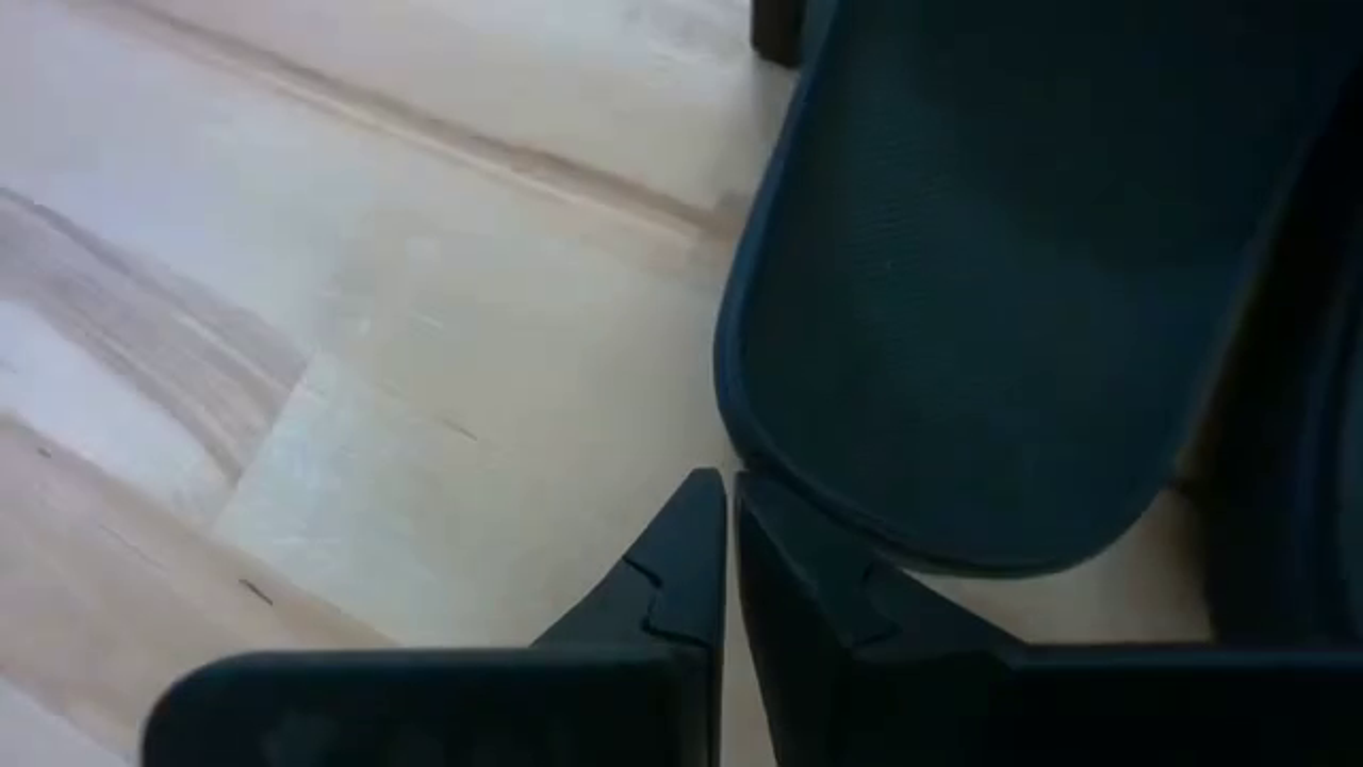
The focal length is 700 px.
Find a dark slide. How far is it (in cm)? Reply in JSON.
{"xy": [1044, 152], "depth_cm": 12.0}
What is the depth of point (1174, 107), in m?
0.12
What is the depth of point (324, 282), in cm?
15.0
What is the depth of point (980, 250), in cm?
11.8
